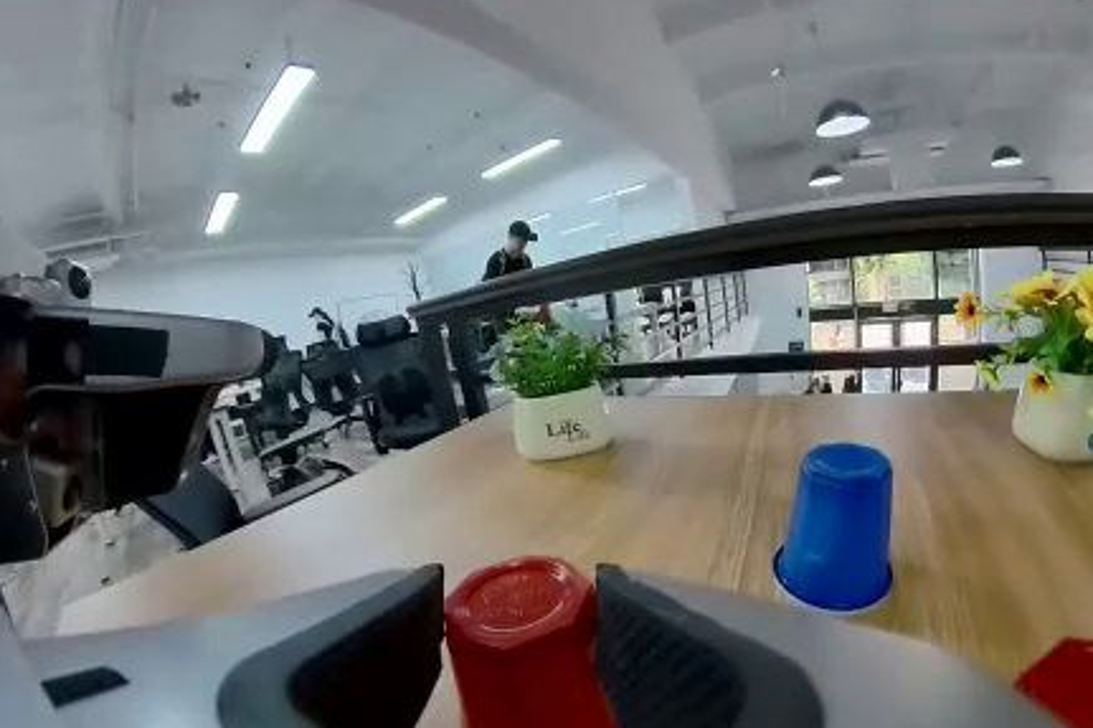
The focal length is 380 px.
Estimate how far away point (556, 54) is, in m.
1.553
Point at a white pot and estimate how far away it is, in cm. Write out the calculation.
Position in the image: (566, 424)
Edges: (516, 432), (609, 417)
Apparent size = sqrt((609 - 516)**2 + (432 - 417)**2) = 94 px
Actual size ~ 11.2 cm
Depth = focal length * actual size / apparent size = 380 * 11.2 / 94 = 45.3 cm
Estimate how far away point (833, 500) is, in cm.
15.9
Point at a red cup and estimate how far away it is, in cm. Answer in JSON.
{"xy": [521, 622], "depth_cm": 9.0}
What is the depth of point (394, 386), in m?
2.215
